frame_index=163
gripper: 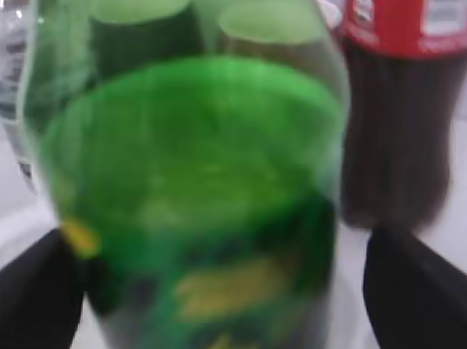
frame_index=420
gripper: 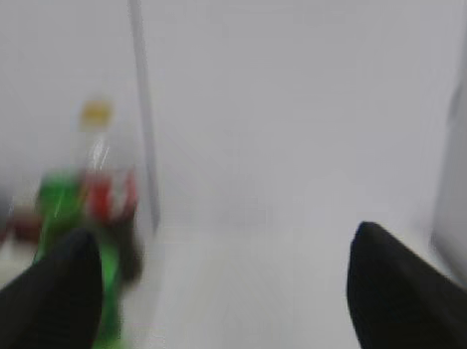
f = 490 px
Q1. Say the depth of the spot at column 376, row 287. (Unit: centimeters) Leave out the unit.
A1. 10.3

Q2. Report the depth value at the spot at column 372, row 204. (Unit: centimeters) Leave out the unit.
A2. 67.4

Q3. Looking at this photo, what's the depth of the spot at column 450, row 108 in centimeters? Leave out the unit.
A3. 60.4

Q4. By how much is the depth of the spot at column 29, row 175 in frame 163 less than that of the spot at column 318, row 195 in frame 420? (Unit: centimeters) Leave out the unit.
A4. 37.5

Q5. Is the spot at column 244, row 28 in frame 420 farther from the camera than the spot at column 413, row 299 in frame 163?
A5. yes

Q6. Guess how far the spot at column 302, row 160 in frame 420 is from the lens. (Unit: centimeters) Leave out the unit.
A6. 65.0

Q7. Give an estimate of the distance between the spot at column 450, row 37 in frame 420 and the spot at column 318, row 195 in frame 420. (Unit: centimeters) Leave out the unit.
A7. 25.5

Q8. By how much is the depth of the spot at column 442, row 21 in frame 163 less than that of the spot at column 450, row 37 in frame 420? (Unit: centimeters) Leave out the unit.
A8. 37.8

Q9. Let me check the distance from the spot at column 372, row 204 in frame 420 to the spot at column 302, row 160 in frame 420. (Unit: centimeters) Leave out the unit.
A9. 11.7

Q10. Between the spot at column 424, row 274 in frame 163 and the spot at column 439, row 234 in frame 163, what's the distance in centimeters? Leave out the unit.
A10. 18.3

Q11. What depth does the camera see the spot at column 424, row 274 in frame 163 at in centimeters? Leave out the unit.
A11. 8.9

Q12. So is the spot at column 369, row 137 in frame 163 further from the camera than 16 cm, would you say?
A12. yes

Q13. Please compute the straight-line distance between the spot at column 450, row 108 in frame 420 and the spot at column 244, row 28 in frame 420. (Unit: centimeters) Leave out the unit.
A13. 27.2

